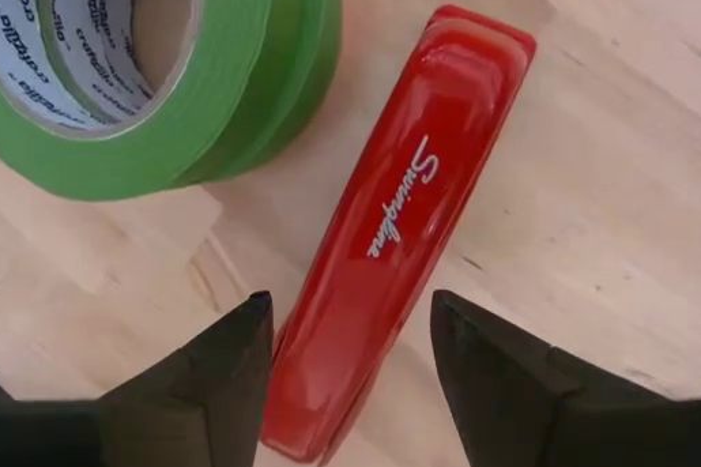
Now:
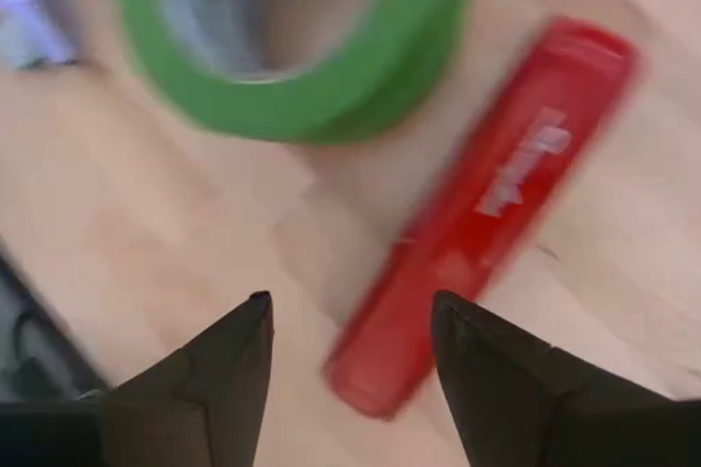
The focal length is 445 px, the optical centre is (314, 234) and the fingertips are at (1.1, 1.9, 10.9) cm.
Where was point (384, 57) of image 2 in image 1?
[229, 94]
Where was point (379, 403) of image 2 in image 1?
[307, 447]
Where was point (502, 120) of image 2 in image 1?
[378, 145]
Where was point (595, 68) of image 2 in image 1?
[469, 80]
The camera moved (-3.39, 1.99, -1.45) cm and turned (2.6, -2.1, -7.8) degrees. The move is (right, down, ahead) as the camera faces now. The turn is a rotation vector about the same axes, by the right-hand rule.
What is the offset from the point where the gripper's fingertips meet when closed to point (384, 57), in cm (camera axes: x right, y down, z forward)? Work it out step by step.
Same point in image 1: (229, 94)
Lens distortion: small
Corrected for the turn = (229, 94) rotated by (-2.6, 2.1, 7.8) degrees = (265, 108)
Shift in x = 265 - 384 = -119 px
Pixels from centre = 265 - 314 = -49 px
Depth = (focal length * move right - pixels from centre * move ahead) / shift = (445 * (-3.39) - (-49) * (-1.45)) / (-119) = (-1508.55 - 71.05) / (-119) = -1579.6 / (-119) = 13.3 cm
Right of the camera = (x - centre x) * depth / focal length = (384 - 314) * 13.3 / 445 = 2.1 cm
Down from the camera = (y - centre y) * depth / focal length = (57 - 234) * 13.3 / 445 = -5.3 cm
From the fingertips = (right, down, depth) - fingertips = (2.1, -5.3, 13.3) - (1.1, 1.9, 10.9) = (1.0, -7.2, 2.4) cm
Between the fingers? no
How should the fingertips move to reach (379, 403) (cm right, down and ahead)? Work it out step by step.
Same point in image 1: (307, 447)
Lens distortion: small
Corrected for the turn = (307, 447) rotated by (-2.6, 2.1, 7.8) degrees = (292, 470)
Shift in x = 292 - 379 = -87 px
Pixels from centre = 292 - 314 = -22 px
Depth = (focal length * move right - pixels from centre * move ahead) / shift = (445 * (-3.39) - (-22) * (-1.45)) / (-87) = (-1508.55 - 31.9) / (-87) = -1540.45 / (-87) = 17.7 cm
Right of the camera = (x - centre x) * depth / focal length = (379 - 314) * 17.7 / 445 = 2.6 cm
Down from the camera = (y - centre y) * depth / focal length = (403 - 234) * 17.7 / 445 = 6.7 cm
From the fingertips = (right, down, depth) - fingertips = (2.6, 6.7, 17.7) - (1.1, 1.9, 10.9) = (1.5, 4.8, 6.8) cm
Between the fingers? no
